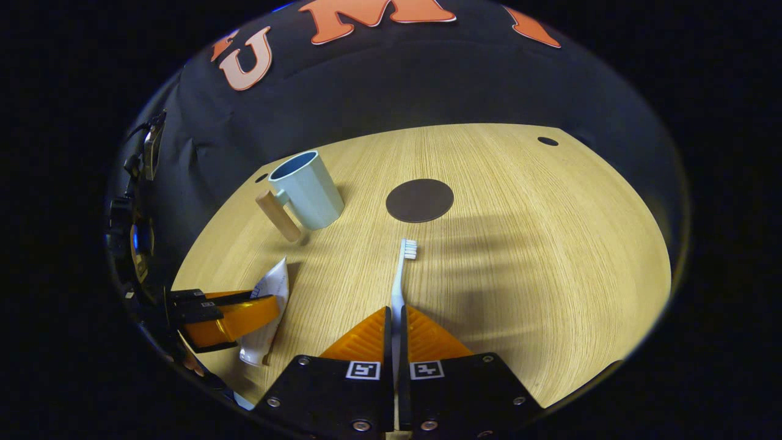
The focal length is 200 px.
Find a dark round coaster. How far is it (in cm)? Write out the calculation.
Position in the image: (419, 200)
Edges: (386, 201), (453, 201)
Apparent size = 453 − 386 = 67 px
True size ≈ 8.7 cm
Depth = focal length × true size ÷ apparent size = 200 × 8.7 ÷ 67 = 26.0 cm
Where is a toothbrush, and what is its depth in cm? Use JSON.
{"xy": [408, 248], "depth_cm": 19.0}
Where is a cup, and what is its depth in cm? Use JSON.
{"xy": [300, 179], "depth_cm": 19.5}
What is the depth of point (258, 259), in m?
0.241
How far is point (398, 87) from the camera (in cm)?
38.1
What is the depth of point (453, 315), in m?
0.140
